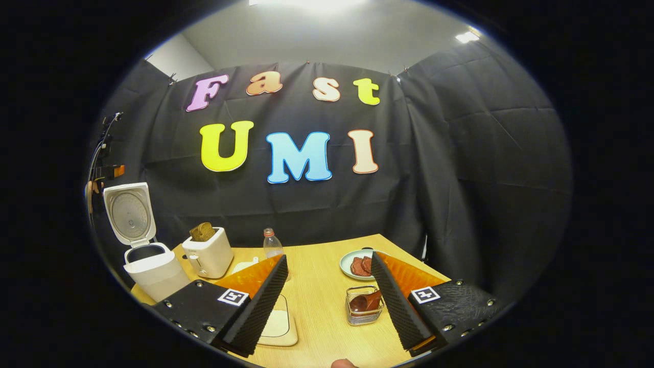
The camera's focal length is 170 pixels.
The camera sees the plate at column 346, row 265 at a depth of 0.559 meters.
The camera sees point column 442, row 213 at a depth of 0.788 meters.
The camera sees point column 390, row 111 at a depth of 1.095 meters.
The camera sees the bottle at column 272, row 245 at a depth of 0.461 meters.
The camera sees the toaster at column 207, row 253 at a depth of 0.404 meters.
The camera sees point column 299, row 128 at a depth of 0.940 meters.
